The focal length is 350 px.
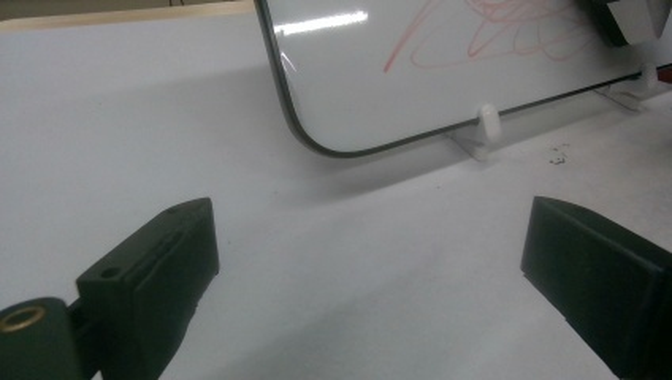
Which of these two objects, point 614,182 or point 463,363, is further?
point 614,182

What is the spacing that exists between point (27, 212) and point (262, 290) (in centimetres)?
13.2

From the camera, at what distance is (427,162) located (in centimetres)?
22.2

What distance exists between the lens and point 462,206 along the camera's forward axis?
19.9 cm

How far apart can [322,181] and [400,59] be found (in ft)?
0.264

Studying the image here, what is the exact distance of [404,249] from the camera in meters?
0.177

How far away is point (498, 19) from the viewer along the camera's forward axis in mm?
210

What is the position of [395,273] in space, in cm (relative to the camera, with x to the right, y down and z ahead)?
(2.9, 4.0, 16.8)

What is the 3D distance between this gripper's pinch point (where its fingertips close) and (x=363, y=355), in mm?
67

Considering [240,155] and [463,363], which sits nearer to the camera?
[463,363]

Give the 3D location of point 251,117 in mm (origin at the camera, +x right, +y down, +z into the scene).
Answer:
(-60, -51, 241)

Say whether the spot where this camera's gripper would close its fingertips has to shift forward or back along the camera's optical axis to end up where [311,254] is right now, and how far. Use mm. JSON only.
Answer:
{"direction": "forward", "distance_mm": 58}

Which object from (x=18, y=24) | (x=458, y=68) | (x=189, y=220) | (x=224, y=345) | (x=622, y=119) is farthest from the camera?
(x=18, y=24)

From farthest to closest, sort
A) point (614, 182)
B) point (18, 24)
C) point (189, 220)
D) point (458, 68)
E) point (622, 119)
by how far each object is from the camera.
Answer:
point (18, 24) > point (622, 119) > point (614, 182) > point (458, 68) > point (189, 220)

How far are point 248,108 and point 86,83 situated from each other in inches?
4.92

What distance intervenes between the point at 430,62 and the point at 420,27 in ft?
0.064

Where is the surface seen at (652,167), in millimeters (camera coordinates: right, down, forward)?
(217, -16, 234)

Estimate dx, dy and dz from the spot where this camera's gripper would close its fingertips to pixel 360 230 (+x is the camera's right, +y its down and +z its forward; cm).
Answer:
(0.3, 1.4, 6.9)

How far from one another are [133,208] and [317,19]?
0.137 metres

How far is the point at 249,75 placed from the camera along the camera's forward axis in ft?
0.909

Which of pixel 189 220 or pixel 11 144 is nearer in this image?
pixel 189 220

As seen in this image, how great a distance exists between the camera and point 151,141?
0.218 metres

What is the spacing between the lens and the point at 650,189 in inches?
8.60

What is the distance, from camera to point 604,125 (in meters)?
0.264

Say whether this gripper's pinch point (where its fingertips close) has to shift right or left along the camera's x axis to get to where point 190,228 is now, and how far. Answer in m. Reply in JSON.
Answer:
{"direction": "left", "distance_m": 0.043}

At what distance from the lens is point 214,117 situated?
23.9cm

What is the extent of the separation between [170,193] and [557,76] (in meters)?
0.259
